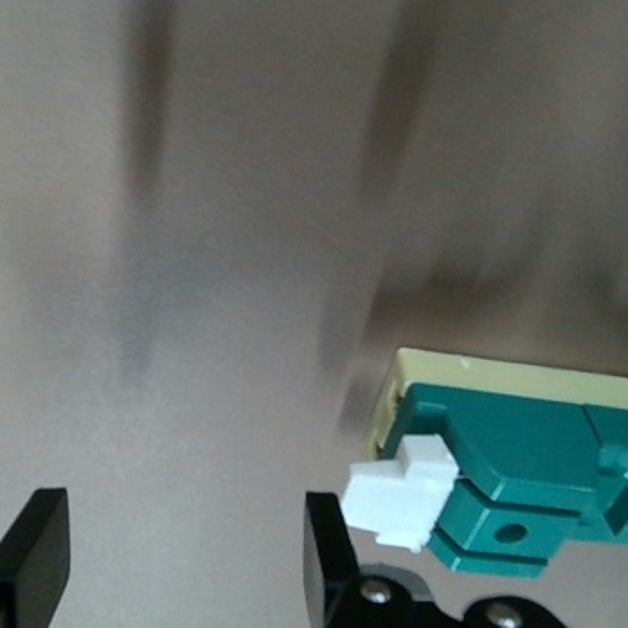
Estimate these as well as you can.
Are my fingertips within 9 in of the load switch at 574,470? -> yep
